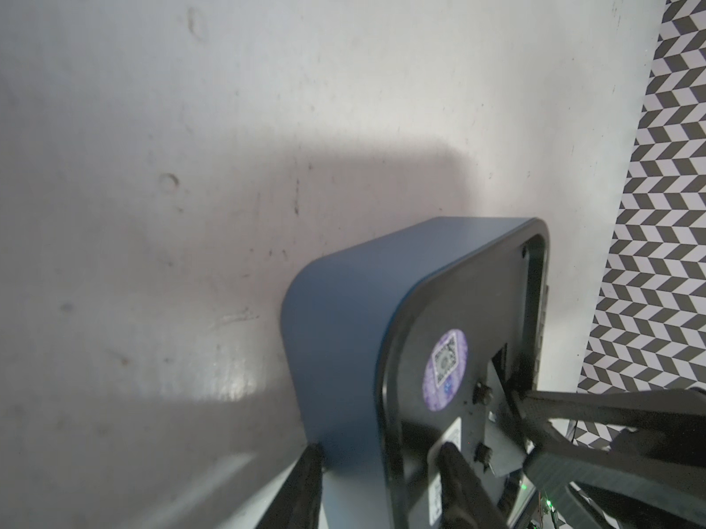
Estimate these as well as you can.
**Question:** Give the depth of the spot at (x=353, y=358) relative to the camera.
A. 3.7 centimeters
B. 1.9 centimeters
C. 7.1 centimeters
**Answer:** C. 7.1 centimeters

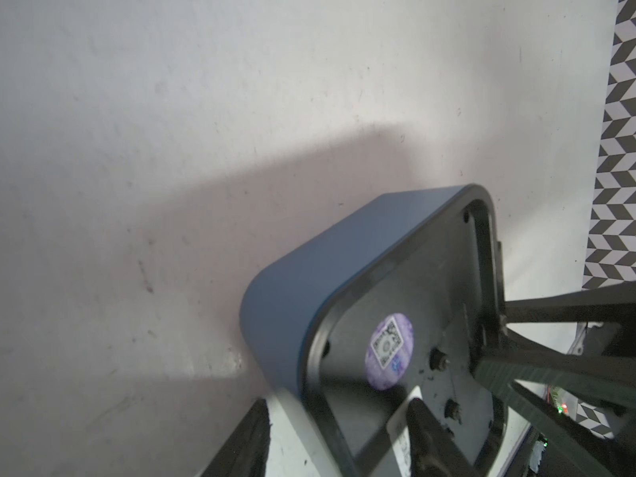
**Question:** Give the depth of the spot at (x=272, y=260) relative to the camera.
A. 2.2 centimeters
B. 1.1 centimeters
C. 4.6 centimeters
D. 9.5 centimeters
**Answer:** D. 9.5 centimeters

